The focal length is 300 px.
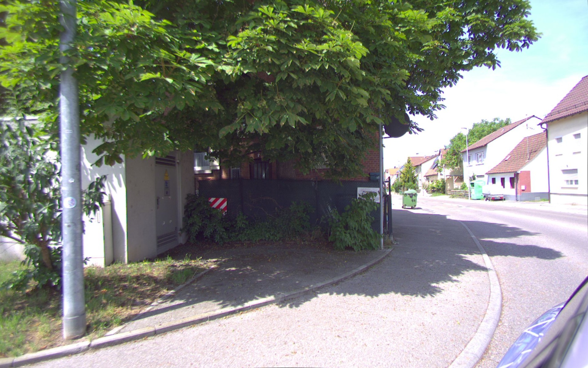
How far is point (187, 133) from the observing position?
4.63m

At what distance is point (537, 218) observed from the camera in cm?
1420

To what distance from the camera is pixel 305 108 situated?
133 inches

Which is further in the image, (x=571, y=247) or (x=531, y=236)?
(x=531, y=236)

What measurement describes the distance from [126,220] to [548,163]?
35.4 m

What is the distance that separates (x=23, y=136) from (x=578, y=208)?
26.3m

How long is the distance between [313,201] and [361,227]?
1539 millimetres

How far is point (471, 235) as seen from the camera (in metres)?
9.61

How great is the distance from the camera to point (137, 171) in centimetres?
556

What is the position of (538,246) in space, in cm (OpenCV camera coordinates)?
(650, 165, 794)

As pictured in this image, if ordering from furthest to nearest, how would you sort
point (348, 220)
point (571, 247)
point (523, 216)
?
point (523, 216) → point (571, 247) → point (348, 220)

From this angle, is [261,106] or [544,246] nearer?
[261,106]

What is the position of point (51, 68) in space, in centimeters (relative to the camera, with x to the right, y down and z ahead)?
(-200, -91, 256)

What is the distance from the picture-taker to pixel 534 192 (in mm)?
28367

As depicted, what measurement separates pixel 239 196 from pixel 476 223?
11.3 m

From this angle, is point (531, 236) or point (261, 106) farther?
point (531, 236)

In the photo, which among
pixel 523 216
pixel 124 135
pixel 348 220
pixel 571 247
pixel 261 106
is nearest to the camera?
pixel 261 106

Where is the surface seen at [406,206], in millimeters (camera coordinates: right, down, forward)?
(9195, 1989, 23958)

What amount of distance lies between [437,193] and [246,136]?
49.3 meters

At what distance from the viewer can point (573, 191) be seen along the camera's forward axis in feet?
72.7

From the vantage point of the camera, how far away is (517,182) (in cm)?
2943

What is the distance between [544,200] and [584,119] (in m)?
8.73

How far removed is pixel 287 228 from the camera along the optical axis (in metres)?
7.95
